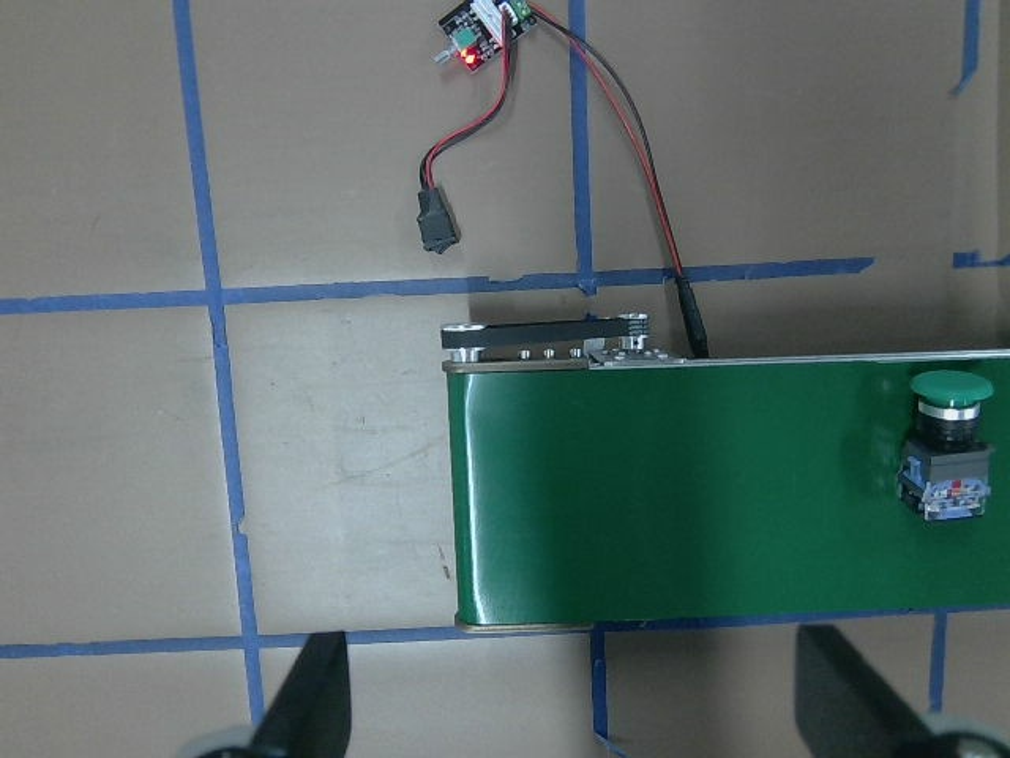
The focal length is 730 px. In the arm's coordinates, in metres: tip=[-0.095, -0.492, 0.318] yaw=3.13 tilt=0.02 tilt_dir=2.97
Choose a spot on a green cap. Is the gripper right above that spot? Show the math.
Green cap: pixel (941, 387)
Where the gripper would land: (526, 432)
Gap right in the image ≈ 0.223 m
Gap up in the image ≈ 0.023 m
Image right, in the arm's axes = (cos(yaw), sin(yaw)) = (cos(3.13), sin(3.13)) = (-1.000, 0.012)
Image up, in the arm's axes = (-sin(yaw), cos(yaw)) = (-0.012, -1.000)
Move = gap right × image right + gap up × image up = 0.223 × (-1.000, 0.012) + 0.023 × (-0.012, -1.000) = (-0.223, -0.020) m
New position = tip + move = (-0.095, -0.492) + (-0.223, -0.020) = (-0.318, -0.512) m
Length of the move = √((-0.223)² + (-0.020)²) = 0.224 m
Lined up (within 0.02 m)? 0.224 ≥ 0.02, so no
